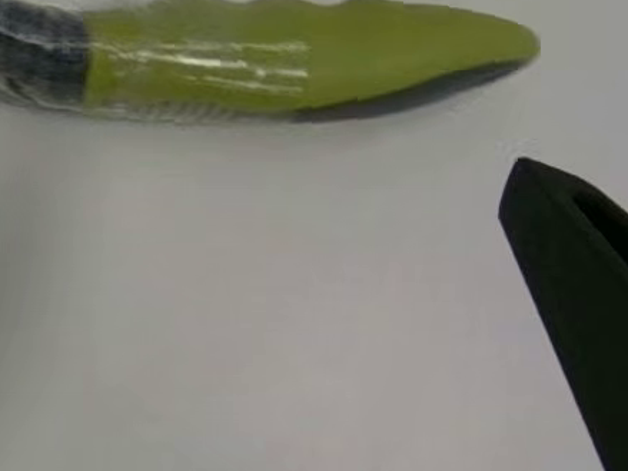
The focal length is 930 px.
<question>What's the camera's distance to point (568, 234)?
1: 6 cm
2: 23 cm
3: 11 cm</question>
<answer>3</answer>
<question>Please identify which of point (142, 309) and point (580, 115) is nearest the camera.
1: point (142, 309)
2: point (580, 115)</question>
<answer>1</answer>
<question>Say the depth of point (422, 214).
1: 25 cm
2: 41 cm
3: 116 cm
4: 69 cm</question>
<answer>1</answer>
<question>From where this photo was taken, how far away is point (329, 378)?
1: 78 cm
2: 24 cm
3: 13 cm
4: 43 cm</question>
<answer>2</answer>
<question>Straight-line distance, point (422, 214) to point (580, 115)?
1: 9 cm
2: 30 cm
3: 5 cm
4: 17 cm</question>
<answer>3</answer>
<question>distance from point (568, 234) to point (288, 108)?
1: 24 cm
2: 11 cm</question>
<answer>2</answer>
<question>Tell me the distance from the camera to point (288, 108).
1: 21 cm
2: 12 cm
3: 37 cm</question>
<answer>1</answer>
